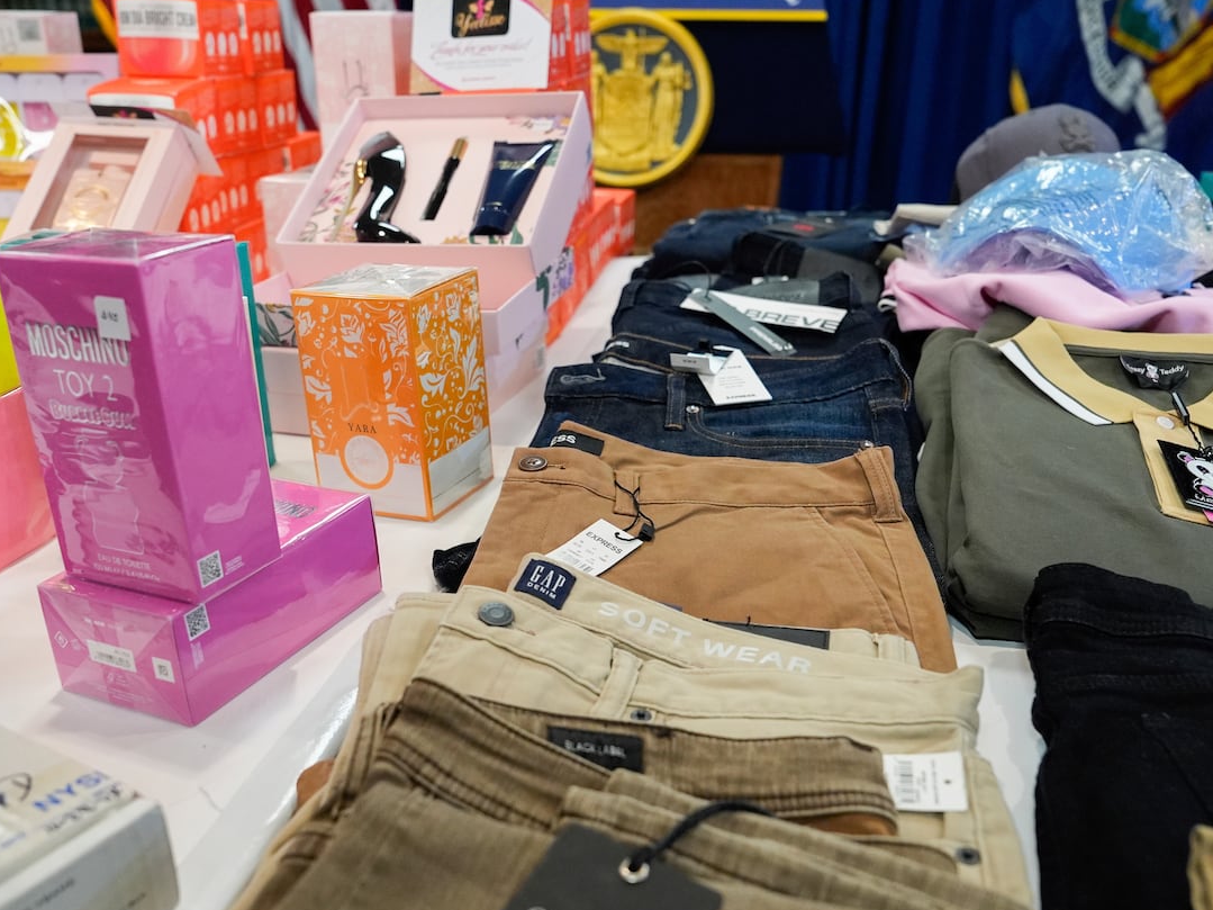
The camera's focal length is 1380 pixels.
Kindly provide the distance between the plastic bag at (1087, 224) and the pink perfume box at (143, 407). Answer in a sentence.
As the crow flies, the plastic bag at (1087, 224) to the pink perfume box at (143, 407) is 768mm.

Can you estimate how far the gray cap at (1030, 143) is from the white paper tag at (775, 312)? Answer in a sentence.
The white paper tag at (775, 312) and the gray cap at (1030, 143) sit about 398mm from each other.

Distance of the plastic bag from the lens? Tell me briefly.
Measured from the camera, the plastic bag is 1068mm away.

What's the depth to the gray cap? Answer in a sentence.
Seen from the camera, the gray cap lies at a depth of 1281mm.

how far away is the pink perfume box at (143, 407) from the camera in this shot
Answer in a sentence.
The camera is separated from the pink perfume box at (143, 407) by 636mm.

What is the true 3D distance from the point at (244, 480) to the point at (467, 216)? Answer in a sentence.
The segment joining the point at (244, 480) and the point at (467, 216) has a length of 487mm.

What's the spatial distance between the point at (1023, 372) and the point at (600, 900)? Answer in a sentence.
A straight line from the point at (1023, 372) to the point at (600, 900) would be 543mm long.

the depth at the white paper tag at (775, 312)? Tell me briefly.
The white paper tag at (775, 312) sits 1067mm from the camera.

